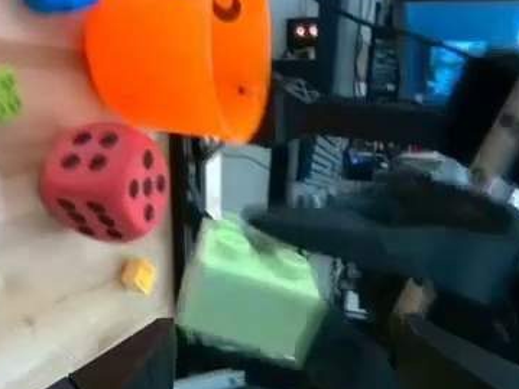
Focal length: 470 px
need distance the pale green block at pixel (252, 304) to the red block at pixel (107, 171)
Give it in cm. As the crow flies, the pale green block at pixel (252, 304) to the red block at pixel (107, 171) is 28.9 cm.
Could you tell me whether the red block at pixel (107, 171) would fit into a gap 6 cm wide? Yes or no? No
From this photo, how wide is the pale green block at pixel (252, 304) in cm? In reality, the pale green block at pixel (252, 304) is 3.6 cm wide.
